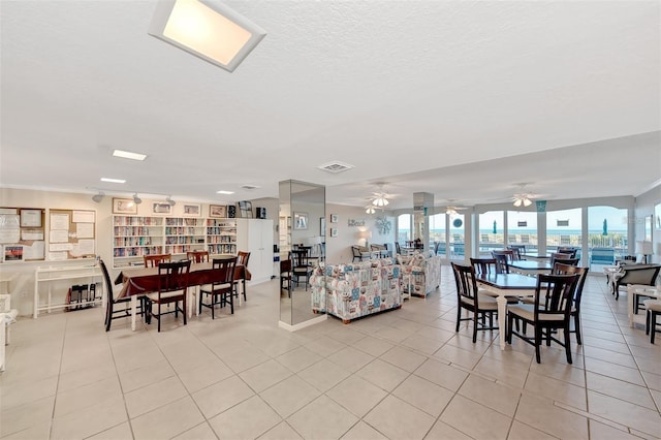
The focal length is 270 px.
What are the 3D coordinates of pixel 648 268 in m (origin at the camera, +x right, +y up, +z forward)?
(5.56, -0.84, 4.67)

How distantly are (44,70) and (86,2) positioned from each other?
26.9 inches

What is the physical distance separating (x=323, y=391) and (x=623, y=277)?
5.93m

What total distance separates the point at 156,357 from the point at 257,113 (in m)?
3.20

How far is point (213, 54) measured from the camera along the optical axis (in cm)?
120

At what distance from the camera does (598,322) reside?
4.22 m

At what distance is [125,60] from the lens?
1.25m

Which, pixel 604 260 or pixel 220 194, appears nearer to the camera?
pixel 220 194

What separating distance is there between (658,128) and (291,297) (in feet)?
14.4

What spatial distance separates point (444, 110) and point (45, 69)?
2207 mm

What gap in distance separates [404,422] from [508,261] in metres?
5.80

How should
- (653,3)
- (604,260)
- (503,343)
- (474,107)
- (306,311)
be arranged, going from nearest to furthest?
1. (653,3)
2. (474,107)
3. (503,343)
4. (306,311)
5. (604,260)

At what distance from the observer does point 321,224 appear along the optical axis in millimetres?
4715

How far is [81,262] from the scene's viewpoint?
5.49 m

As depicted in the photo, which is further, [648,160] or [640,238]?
[640,238]

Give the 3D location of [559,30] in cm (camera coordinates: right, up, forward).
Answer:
(91, 75, 106)

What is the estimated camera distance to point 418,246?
7.04 meters

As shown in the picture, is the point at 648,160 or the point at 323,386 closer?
the point at 323,386

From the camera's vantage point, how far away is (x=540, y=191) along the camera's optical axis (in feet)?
22.6

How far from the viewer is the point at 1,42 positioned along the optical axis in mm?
1112

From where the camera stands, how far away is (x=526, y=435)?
1.97m

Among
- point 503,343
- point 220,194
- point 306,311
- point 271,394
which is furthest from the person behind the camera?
point 220,194

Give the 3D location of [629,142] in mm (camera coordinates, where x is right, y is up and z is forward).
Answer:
(3328, 868, 2967)
